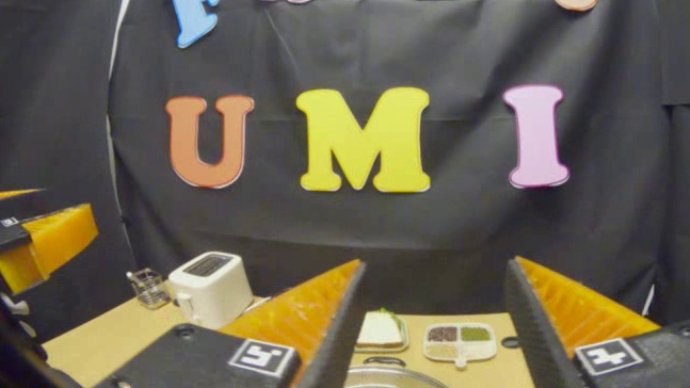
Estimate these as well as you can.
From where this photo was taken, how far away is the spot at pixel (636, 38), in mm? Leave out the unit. 636
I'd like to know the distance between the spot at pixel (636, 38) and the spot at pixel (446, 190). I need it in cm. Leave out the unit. 79.0
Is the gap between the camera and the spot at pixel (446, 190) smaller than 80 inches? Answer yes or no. yes
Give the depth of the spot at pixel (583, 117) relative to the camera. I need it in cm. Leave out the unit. 75.1
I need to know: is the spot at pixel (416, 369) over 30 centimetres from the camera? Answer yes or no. yes
